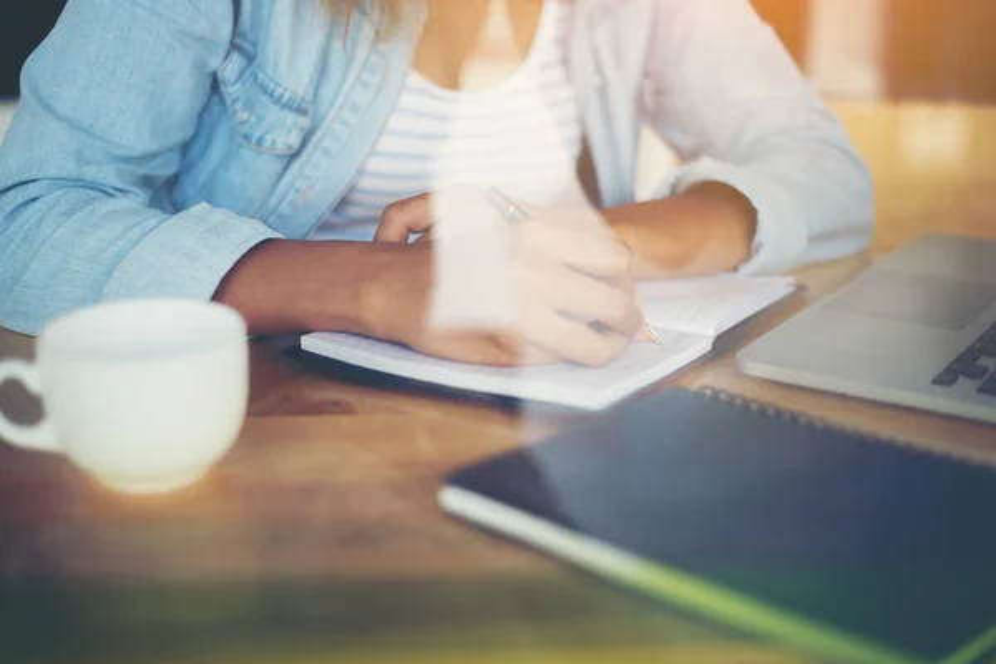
How long is it, the open notebook at (573, 382)?
Answer:
approx. 9.7 inches
